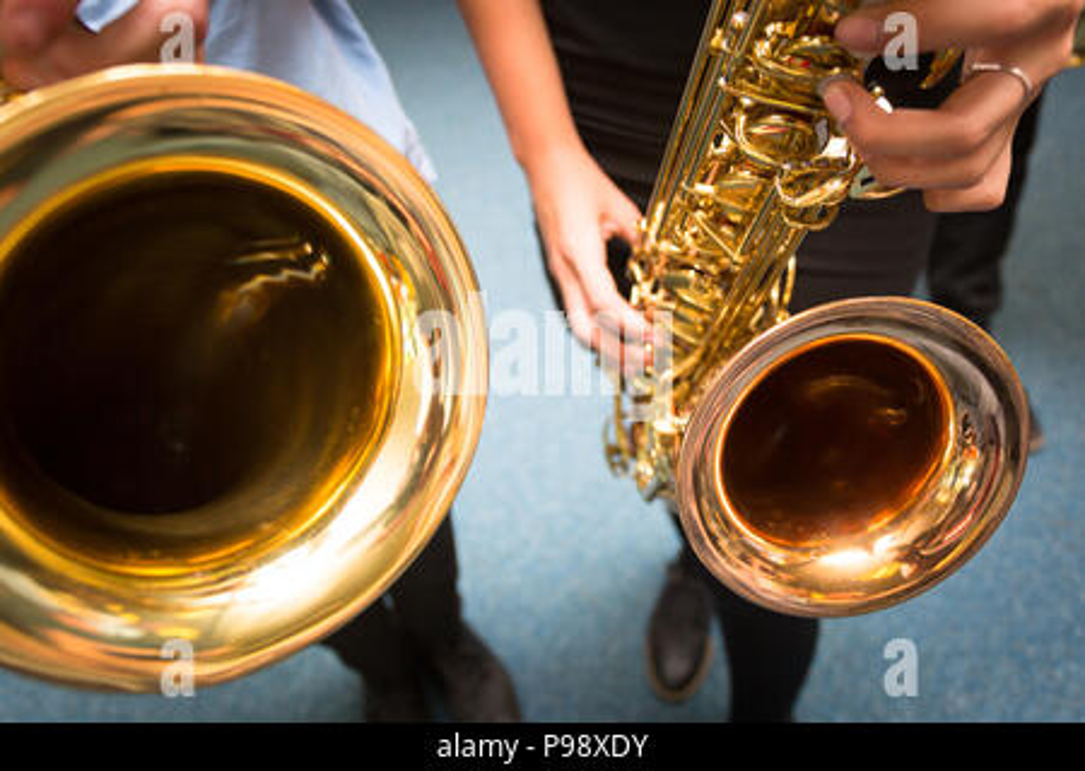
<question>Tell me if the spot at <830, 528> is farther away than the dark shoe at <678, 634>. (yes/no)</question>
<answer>No</answer>
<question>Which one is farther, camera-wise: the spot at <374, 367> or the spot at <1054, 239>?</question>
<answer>spot at <1054, 239></answer>
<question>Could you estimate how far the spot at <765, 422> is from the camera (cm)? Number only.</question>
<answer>94.5</answer>
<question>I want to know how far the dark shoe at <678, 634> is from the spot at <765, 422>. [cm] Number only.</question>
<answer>61.4</answer>
